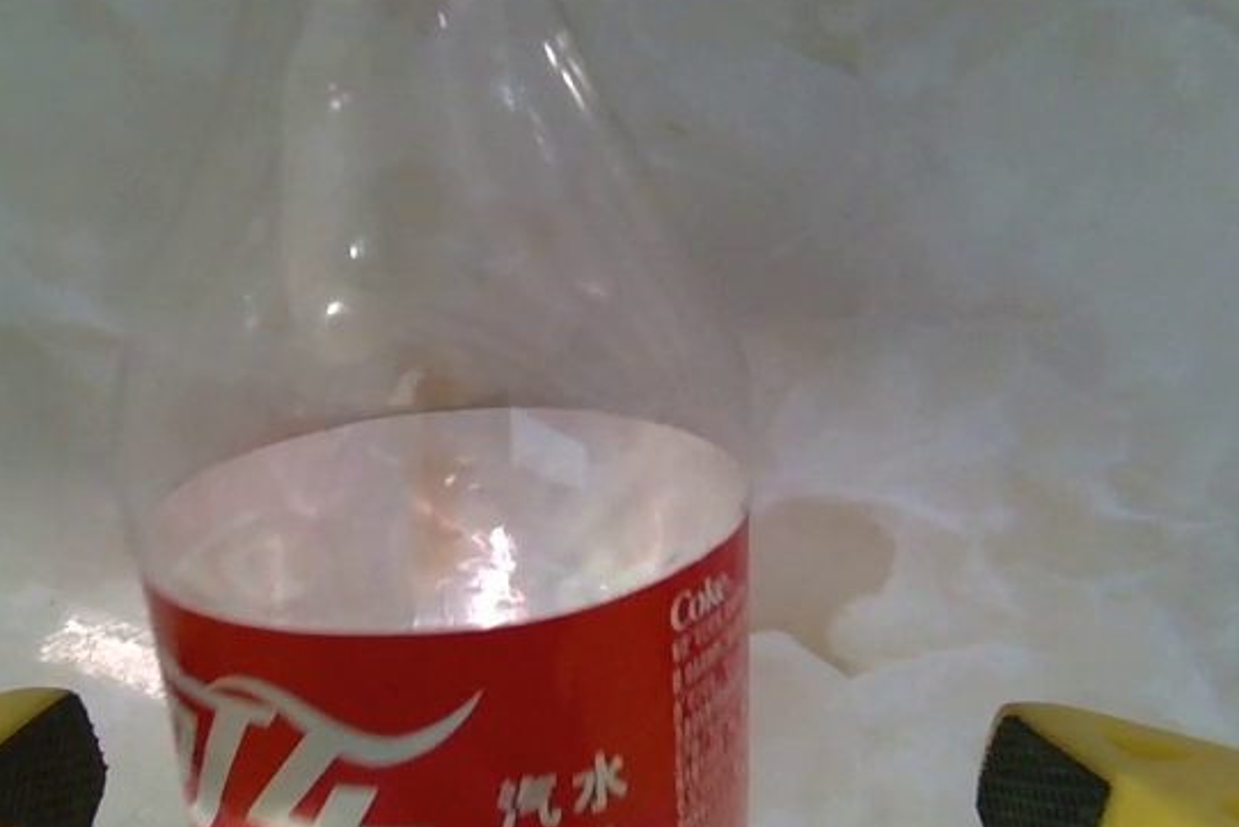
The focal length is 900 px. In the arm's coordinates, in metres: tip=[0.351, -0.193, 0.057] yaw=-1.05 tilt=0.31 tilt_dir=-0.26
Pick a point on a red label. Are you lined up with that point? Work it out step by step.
Red label: pixel (452, 775)
Where the gripper would land: (537, 741)
Offset right in the picture: about -0.011 m
Offset up in the picture: about 0.012 m (measured parallel to the ground, though from here the point appears below the landing spot)
Picture right, in the arm's axes = (cos(yaw), sin(yaw)) = (cos(-1.05), sin(-1.05)) = (0.498, -0.867)
Picture up, in the arm's axes = (-sin(yaw), cos(yaw)) = (0.867, 0.498)
Move = offset right * picture right + offset up * picture up = -0.011 * (0.498, -0.867) + 0.012 * (0.867, 0.498) = (0.005, 0.016) m
Target = tip + move = (0.351, -0.193) + (0.005, 0.016) = (0.356, -0.177) m
Length of the move = sqrt(0.005^2 + 0.016^2) = 0.017 m
Lined up (within 0.02 m)? 0.017 < 0.02, so yes
